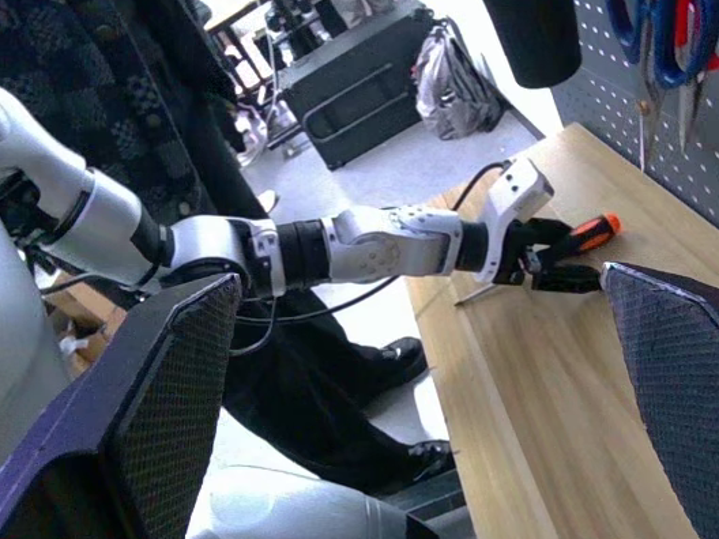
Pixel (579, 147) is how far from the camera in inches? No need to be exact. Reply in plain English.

The camera is separated from pixel (579, 147) by 26 inches.

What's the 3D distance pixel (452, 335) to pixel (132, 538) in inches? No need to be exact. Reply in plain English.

Taking depth into account, pixel (452, 335) and pixel (132, 538) are 19 inches apart.

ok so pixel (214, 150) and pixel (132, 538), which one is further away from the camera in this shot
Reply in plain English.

Between pixel (214, 150) and pixel (132, 538), the one lying at greater depth is pixel (214, 150).

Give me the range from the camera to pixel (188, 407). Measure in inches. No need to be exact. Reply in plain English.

The camera is separated from pixel (188, 407) by 3 inches.

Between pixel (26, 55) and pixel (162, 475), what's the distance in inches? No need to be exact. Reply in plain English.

The direct distance between pixel (26, 55) and pixel (162, 475) works out to 26 inches.

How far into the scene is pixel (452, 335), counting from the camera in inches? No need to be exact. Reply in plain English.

The camera sees pixel (452, 335) at a depth of 21 inches.

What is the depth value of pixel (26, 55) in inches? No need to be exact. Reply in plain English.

Measured from the camera, pixel (26, 55) is 23 inches away.

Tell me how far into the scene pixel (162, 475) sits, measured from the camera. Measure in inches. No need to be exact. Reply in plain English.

The estimated depth of pixel (162, 475) from the camera is 3 inches.

